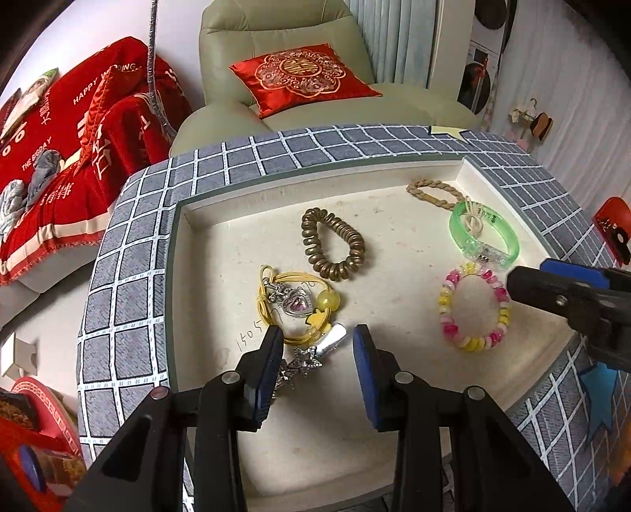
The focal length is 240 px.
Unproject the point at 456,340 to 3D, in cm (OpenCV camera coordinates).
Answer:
(8.7, 4.5, 13.0)

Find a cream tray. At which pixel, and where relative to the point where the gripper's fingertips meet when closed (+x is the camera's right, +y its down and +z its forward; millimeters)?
[391, 441], offset (40, 59, -27)

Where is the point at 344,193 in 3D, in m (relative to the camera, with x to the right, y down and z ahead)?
(0.023, -0.068, 0.209)

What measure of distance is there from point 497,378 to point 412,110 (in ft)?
2.486

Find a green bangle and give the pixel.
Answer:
(485, 236)

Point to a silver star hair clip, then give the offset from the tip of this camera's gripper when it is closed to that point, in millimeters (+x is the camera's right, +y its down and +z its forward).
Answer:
(312, 356), offset (-3, 12, -7)

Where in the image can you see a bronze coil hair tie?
(331, 250)

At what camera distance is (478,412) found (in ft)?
0.170

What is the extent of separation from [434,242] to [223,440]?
0.620 ft

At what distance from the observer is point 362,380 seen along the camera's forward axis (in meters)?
0.089

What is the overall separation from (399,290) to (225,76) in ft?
3.306

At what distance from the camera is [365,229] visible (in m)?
0.186

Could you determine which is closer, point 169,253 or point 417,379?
point 417,379

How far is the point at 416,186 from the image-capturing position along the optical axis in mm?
220

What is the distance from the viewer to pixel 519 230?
0.563ft

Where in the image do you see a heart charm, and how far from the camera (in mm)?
(296, 301), 146 mm

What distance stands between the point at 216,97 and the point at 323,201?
91.7cm

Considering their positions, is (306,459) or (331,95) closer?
(306,459)

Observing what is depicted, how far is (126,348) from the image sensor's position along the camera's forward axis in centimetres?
12.9

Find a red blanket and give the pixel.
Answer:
(73, 187)

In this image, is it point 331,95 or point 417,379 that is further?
point 331,95

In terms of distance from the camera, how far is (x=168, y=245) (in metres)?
0.138

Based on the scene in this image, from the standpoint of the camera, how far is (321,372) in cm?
12.6
